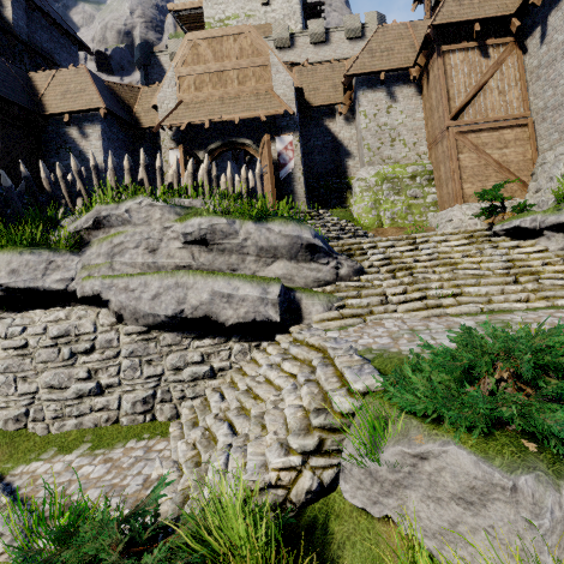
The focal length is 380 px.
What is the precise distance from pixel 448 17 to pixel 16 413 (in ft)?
57.1

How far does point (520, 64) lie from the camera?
12429 mm

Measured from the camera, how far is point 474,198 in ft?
38.9

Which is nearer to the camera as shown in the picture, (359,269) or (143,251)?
(143,251)

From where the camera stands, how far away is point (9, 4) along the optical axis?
21.5m

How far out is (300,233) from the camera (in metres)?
9.70

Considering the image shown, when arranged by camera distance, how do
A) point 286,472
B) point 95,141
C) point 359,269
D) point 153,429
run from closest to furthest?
point 286,472
point 153,429
point 359,269
point 95,141

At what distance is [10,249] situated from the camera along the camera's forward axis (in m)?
10.1

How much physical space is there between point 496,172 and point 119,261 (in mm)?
12607

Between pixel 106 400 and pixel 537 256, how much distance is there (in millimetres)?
11331

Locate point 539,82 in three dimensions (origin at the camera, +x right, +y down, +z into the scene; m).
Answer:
(9.00, -6.97, 11.97)

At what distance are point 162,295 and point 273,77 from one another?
12.6 metres

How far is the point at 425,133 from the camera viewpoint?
630 inches

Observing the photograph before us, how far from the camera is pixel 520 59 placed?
489 inches

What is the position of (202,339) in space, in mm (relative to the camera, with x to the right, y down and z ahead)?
(-1886, 1328, 9769)

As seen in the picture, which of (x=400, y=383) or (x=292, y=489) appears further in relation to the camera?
(x=292, y=489)

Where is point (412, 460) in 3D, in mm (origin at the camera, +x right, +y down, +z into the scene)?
(1238, 1650, 3701)

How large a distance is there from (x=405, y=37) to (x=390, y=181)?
723cm

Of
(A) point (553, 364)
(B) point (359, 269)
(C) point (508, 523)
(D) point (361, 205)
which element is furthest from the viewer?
(D) point (361, 205)

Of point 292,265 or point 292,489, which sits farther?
point 292,265

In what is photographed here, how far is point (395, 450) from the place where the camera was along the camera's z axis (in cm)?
387

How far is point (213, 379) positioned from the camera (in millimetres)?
9713

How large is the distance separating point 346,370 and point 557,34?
511 inches
